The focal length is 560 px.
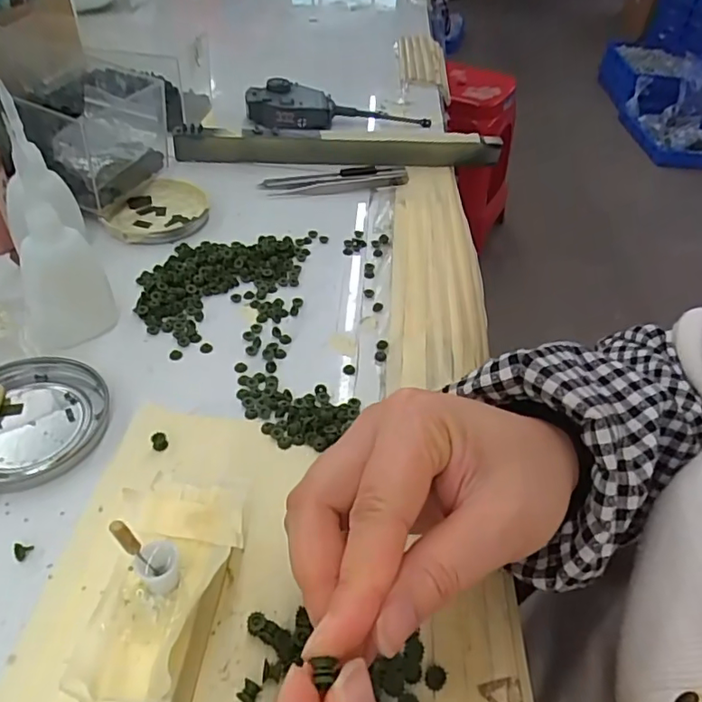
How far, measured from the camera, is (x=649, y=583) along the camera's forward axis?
8.86 inches

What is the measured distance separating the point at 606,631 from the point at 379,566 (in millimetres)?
185

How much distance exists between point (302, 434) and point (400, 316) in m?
0.109

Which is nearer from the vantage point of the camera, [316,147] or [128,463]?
[128,463]

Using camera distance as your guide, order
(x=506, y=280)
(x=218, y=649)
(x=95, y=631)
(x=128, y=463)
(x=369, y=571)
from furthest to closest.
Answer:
1. (x=506, y=280)
2. (x=128, y=463)
3. (x=218, y=649)
4. (x=95, y=631)
5. (x=369, y=571)

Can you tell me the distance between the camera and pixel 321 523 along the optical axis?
17.8cm

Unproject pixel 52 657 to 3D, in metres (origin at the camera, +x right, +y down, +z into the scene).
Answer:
(-0.113, 0.116, 0.214)

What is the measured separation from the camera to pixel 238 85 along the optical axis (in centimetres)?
109.2

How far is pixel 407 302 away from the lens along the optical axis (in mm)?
367

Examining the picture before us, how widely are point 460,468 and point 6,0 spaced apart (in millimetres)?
608

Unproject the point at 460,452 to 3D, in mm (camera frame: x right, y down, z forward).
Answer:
(37, 34, 189)

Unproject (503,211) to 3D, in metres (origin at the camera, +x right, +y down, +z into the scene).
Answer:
(0.521, -0.475, 1.895)

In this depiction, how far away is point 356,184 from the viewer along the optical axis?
0.481 metres

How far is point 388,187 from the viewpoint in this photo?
0.487 m

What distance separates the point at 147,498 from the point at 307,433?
0.089 m

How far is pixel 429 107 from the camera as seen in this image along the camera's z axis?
654 millimetres

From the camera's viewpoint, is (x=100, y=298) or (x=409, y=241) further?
(x=409, y=241)

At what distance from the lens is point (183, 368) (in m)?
0.326

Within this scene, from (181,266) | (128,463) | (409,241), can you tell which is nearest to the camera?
(128,463)

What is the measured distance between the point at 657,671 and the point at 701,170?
2.602 m

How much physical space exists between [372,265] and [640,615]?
267 millimetres

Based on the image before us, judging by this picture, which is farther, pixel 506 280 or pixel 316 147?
pixel 506 280

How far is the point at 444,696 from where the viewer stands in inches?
8.41
